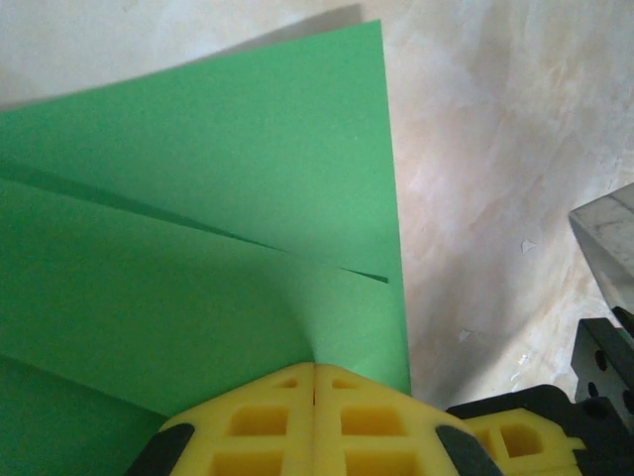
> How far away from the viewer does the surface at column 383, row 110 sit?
That's 3.4 inches.
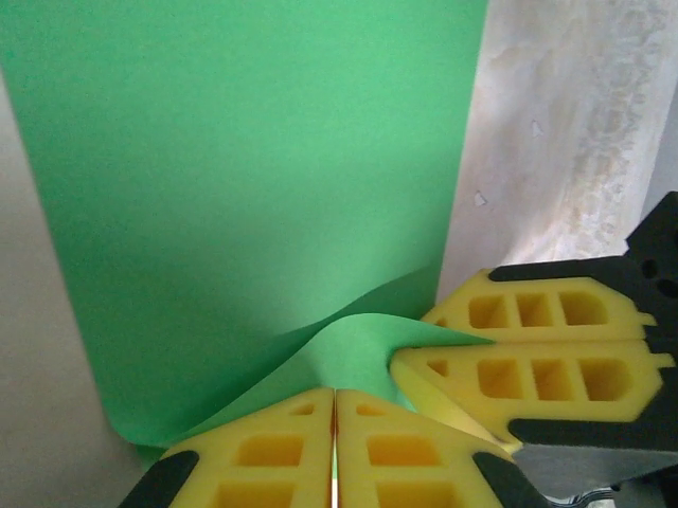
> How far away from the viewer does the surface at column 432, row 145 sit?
That's 4.5 inches.
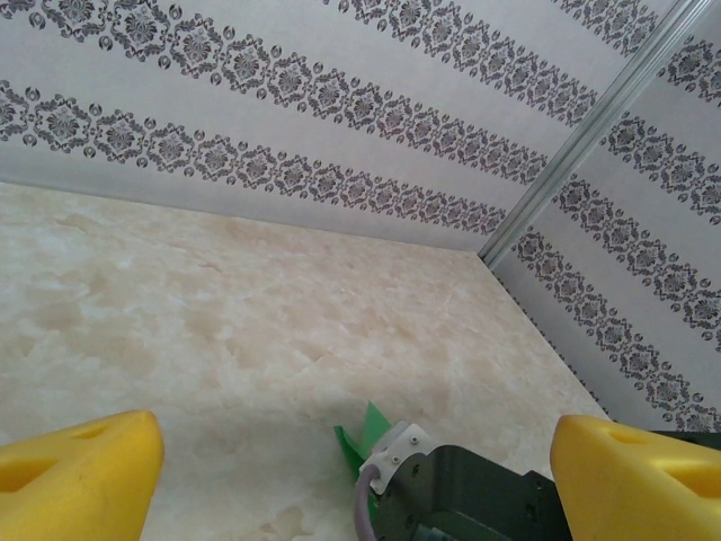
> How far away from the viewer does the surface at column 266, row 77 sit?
That's 22.1 inches.
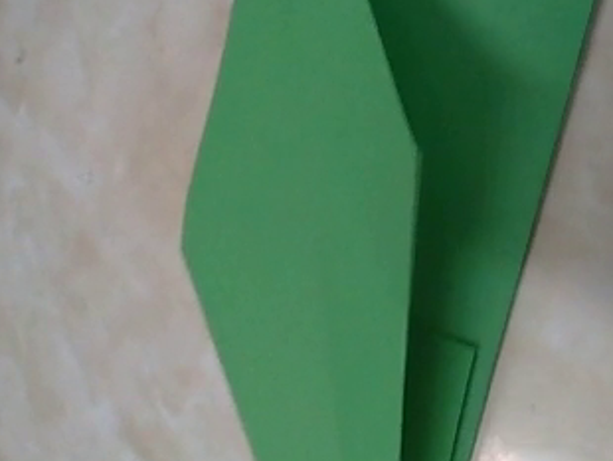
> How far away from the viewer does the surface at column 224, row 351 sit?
That's 7.9 inches.
